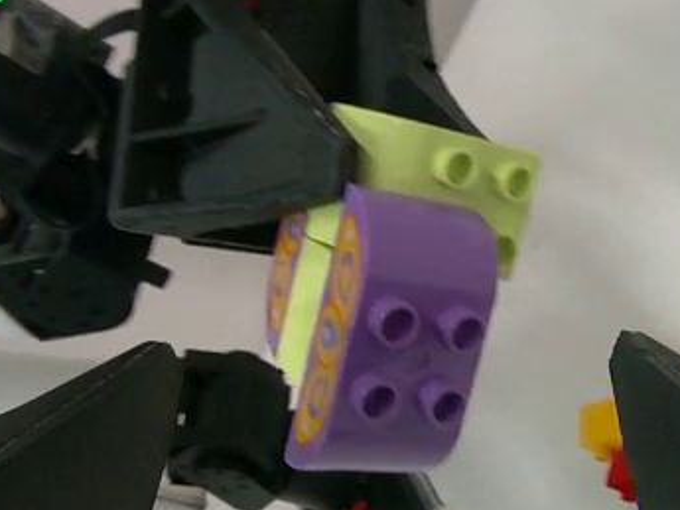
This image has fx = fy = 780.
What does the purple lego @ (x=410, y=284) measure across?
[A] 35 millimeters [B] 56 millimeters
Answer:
[A]
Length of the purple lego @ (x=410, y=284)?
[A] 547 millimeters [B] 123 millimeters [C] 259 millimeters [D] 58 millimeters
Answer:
[D]
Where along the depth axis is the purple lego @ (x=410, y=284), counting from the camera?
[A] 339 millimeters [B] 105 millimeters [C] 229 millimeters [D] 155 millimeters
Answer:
[D]
